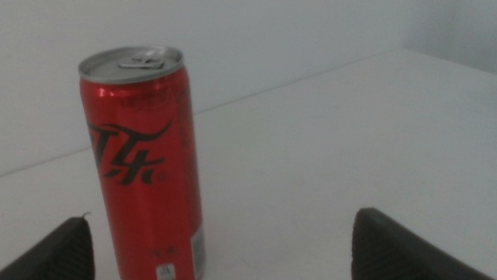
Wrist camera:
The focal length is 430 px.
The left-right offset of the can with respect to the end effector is 3.5 centimetres to the left.
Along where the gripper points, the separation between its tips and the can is 9.5 centimetres.
